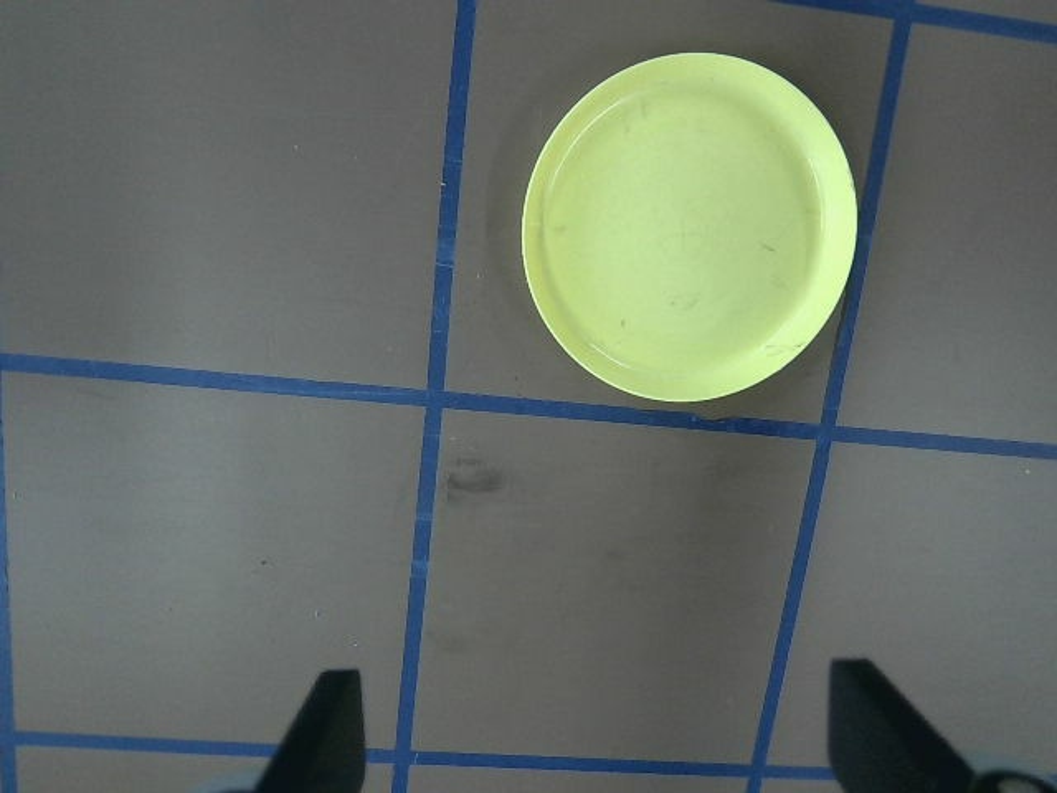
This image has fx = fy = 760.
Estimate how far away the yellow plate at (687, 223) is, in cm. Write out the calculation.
True size ≈ 18.4 cm
Edge pixels: (566, 350), (811, 104)
Size in the image = √((811 - 566)² + (350 - 104)²) = 347 px
Depth = focal length × true size / size in the image = 760 × 18.4 / 347 = 40.3 cm
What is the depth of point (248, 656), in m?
0.470
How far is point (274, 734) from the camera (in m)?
0.483
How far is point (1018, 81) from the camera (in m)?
0.428
